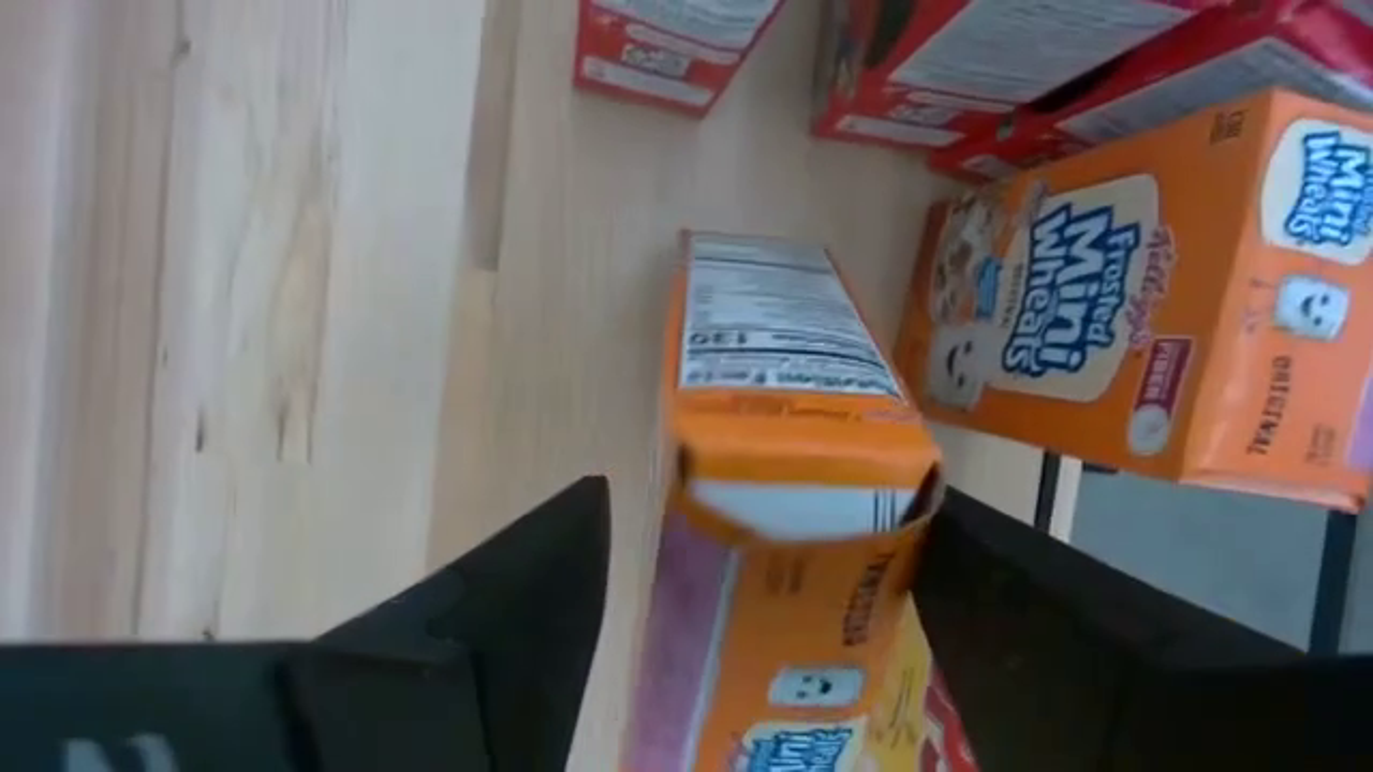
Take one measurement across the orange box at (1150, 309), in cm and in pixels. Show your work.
Physical size: about 6.9 cm
Edges: (1124, 468), (1182, 121)
Size in pixels = sqrt((1182 - 1124)^2 + (468 - 121)^2) = 352 px
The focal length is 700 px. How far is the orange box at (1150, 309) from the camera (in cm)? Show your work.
Distance = focal length * physical size / size in pixels = 700 * 6.9 / 352 = 13.7 cm
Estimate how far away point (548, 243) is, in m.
0.22
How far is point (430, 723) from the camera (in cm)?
4.9
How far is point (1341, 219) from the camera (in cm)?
12.0
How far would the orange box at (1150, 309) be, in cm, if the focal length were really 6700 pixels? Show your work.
Distance = focal length * physical size / size in pixels = 6700 * 6.9 / 352 = 131.3 cm
